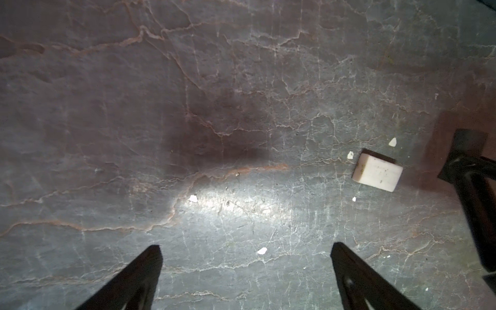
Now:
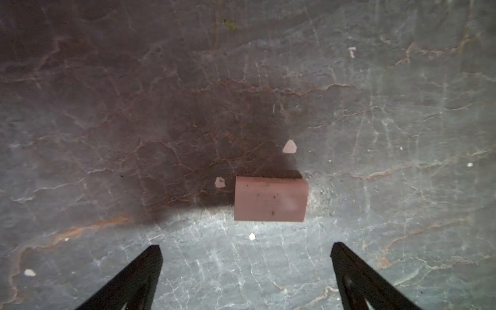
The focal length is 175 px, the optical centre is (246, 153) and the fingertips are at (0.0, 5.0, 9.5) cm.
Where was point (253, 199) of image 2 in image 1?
[374, 169]
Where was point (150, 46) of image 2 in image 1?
[348, 56]
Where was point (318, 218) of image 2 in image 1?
[392, 194]
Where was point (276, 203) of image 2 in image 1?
[385, 175]
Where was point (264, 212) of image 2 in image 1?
[377, 179]
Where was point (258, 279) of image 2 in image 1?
[346, 233]
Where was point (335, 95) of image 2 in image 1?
[422, 117]
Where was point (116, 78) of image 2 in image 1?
[321, 68]
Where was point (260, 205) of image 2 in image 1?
[376, 174]
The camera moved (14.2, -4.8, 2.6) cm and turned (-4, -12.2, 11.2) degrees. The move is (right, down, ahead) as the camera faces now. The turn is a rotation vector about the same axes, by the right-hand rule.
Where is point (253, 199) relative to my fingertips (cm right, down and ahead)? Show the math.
In image 1: (374, 169)
Lens distortion: small
With the camera's turn undone = (374, 169) rotated by (4, 12.2, -11.2) degrees = (443, 124)
Disparity in x = 443 - 253 = 190 px
Pixels from centre = 443 - 246 = 197 px
Depth = (focal length * move right - pixels from centre * move ahead) / disparity = (175 * 14.2 - 197 * 2.6) / 190 = (2485 - 512.2) / 190 = 1972.8 / 190 = 10.4 cm
Right of the camera = (x - centre x) * depth / focal length = (253 - 246) * 10.4 / 175 = 0.4 cm
Down from the camera = (y - centre y) * depth / focal length = (199 - 153) * 10.4 / 175 = 2.7 cm
From the fingertips = (right, down, depth) - fingertips = (0.4, 2.7, 10.4) - (0.0, 5.0, 9.5) = (0.4, -2.3, 0.9) cm
Would closing now pinch that exact spot? no
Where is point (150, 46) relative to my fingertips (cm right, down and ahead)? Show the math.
In image 1: (348, 56)
Lens distortion: small
With the camera's turn undone = (348, 56) rotated by (4, 12.2, -11.2) degrees = (385, -4)
Disparity in x = 385 - 150 = 235 px
Pixels from centre = 385 - 246 = 139 px
Depth = (focal length * move right - pixels from centre * move ahead) / disparity = (175 * 14.2 - 139 * 2.6) / 235 = (2485 - 361.4) / 235 = 2123.6 / 235 = 9.0 cm
Right of the camera ≈ -4.9 cm
Down from the camera ≈ -5.2 cm
From the fingertips = (right, down, depth) - fingertips = (-4.9, -5.2, 9.0) - (0.0, 5.0, 9.5) = (-4.9, -10.2, -0.5) cm
Would closing now pinch that exact spot? no
